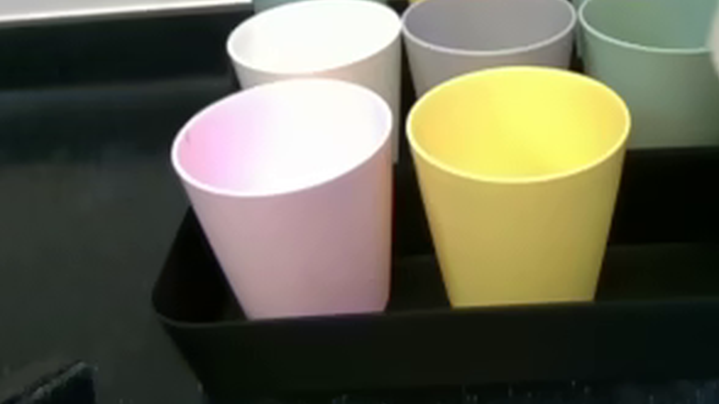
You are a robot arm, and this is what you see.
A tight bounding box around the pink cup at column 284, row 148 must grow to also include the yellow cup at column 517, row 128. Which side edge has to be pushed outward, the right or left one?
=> right
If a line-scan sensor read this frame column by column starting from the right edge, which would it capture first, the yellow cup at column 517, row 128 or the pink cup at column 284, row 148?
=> the yellow cup
